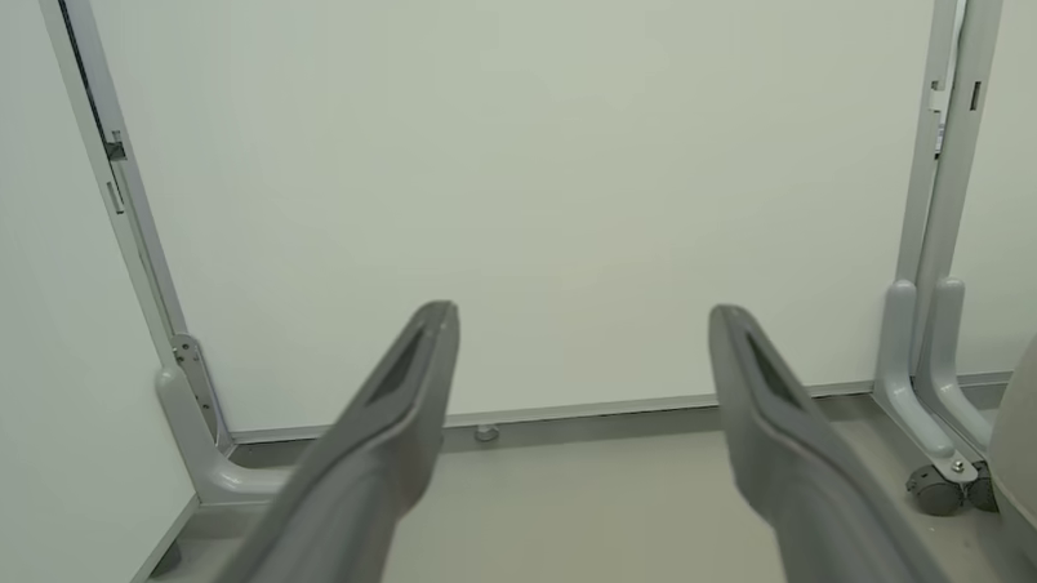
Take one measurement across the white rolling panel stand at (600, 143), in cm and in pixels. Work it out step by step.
Physical span: about 94.2 cm
Opposite edges: (125, 143), (913, 143)
Span in pixels = 913 - 125 = 788 px
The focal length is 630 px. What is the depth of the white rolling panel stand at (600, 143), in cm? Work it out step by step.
Distance from the camera = focal length * physical span / span in pixels = 630 * 94.2 / 788 = 75.3 cm
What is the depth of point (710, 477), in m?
0.86
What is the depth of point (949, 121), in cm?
77.3
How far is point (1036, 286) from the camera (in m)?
0.86
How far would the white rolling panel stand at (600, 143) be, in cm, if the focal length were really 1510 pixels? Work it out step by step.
Distance from the camera = focal length * physical span / span in pixels = 1510 * 94.2 / 788 = 180.5 cm
